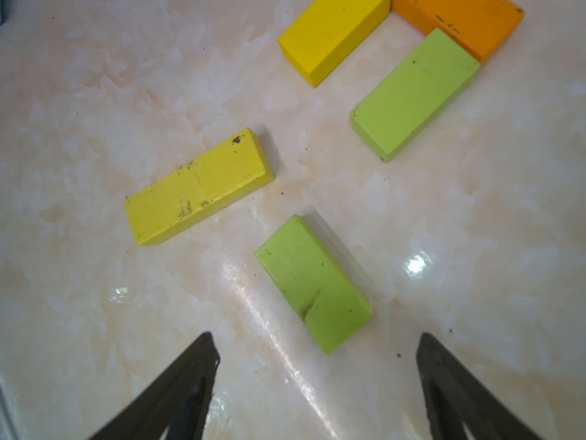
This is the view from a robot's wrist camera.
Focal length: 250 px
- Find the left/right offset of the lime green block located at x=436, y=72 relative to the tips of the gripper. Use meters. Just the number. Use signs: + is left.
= -0.057
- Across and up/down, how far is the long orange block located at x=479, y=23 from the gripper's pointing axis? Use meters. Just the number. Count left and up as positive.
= [-0.078, +0.112]
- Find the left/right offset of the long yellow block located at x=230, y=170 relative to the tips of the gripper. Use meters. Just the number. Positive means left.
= +0.052
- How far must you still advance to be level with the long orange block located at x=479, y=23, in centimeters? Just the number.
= 8.7
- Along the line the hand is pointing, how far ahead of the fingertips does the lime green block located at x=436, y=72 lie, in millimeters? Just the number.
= 77
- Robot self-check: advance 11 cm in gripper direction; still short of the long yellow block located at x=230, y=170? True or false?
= False
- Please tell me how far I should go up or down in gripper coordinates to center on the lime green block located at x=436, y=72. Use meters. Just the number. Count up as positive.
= +0.092
